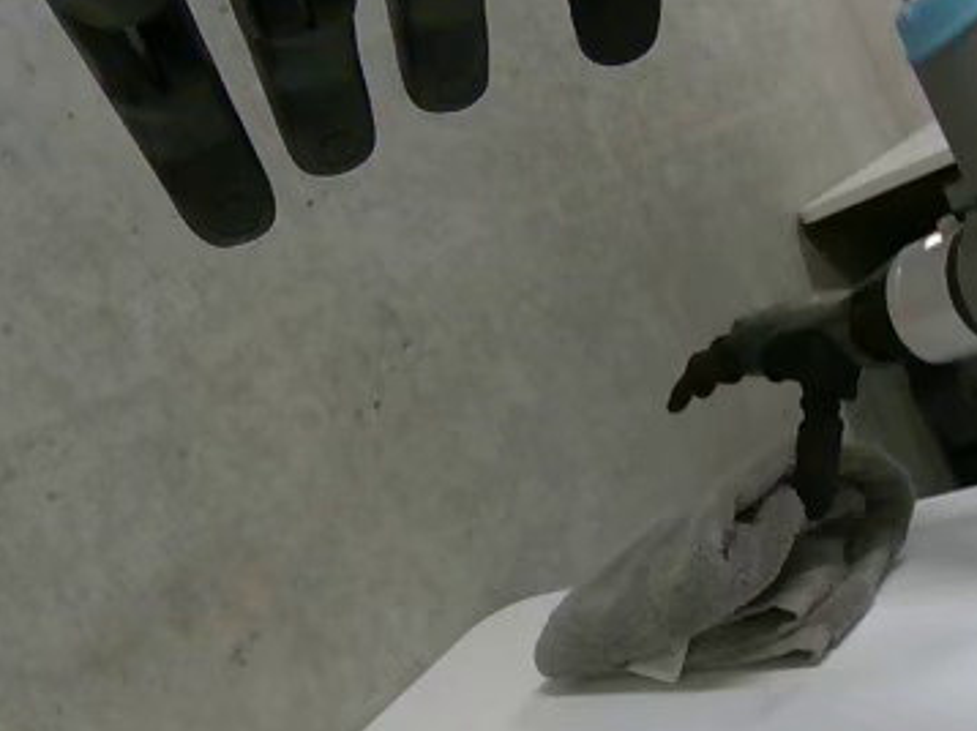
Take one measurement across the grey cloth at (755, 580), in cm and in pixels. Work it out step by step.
Physical span: about 22.9 cm
Endpoints: (601, 675), (910, 485)
Span in pixels = sqrt((910 - 601)^2 + (675 - 485)^2) = 363 px
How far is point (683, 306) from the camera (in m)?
1.361
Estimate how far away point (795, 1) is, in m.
1.923
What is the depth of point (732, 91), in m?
1.622
